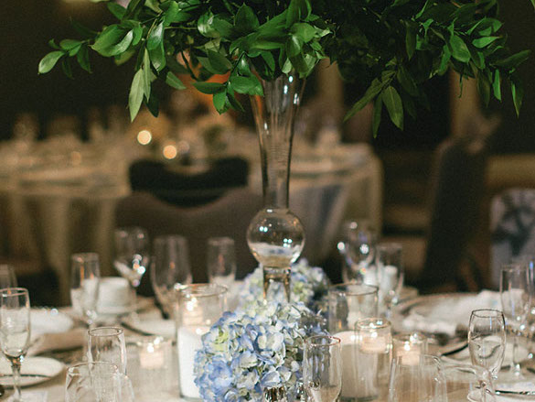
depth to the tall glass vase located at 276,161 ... 2.47 meters
